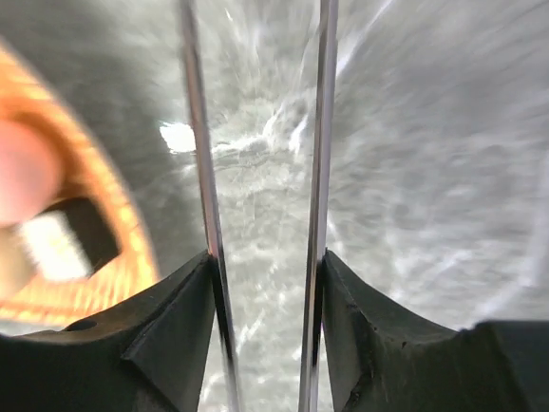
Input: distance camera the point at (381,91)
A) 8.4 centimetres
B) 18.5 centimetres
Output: B
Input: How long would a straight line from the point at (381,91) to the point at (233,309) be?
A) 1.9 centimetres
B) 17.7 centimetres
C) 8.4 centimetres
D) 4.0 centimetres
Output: B
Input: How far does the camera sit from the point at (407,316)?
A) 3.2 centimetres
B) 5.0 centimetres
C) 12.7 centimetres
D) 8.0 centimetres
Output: D
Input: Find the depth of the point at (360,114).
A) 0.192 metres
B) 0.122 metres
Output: A
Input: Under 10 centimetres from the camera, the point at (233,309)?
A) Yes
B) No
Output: B
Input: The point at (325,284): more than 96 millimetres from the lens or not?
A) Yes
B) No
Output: A
